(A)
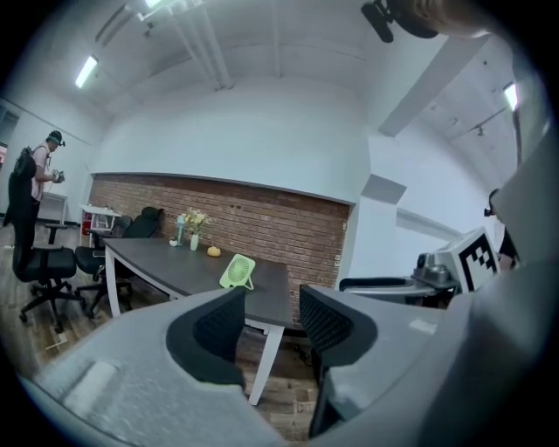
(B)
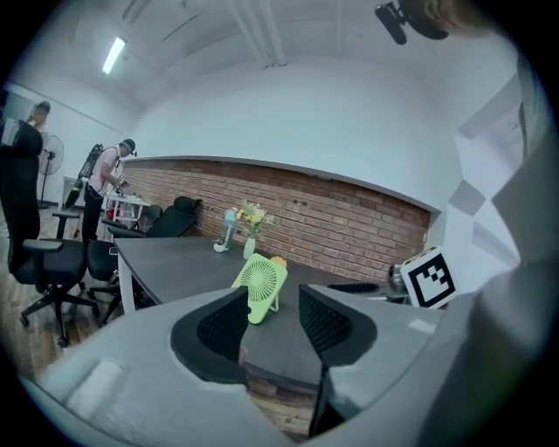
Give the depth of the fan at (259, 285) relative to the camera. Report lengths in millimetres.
That's 332 millimetres.

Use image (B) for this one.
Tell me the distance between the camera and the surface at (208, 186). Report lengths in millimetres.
Roughly 1227 millimetres.

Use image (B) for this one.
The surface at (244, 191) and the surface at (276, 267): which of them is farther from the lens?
The surface at (244, 191) lies farther out.

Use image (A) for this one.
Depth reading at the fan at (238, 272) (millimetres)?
Around 552 millimetres.

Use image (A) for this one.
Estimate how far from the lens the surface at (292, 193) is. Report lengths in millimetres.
I'd say 1278 millimetres.

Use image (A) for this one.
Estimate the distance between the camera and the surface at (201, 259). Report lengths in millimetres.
It's 818 millimetres away.

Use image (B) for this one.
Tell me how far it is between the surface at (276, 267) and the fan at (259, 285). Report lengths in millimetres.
They're about 67 millimetres apart.

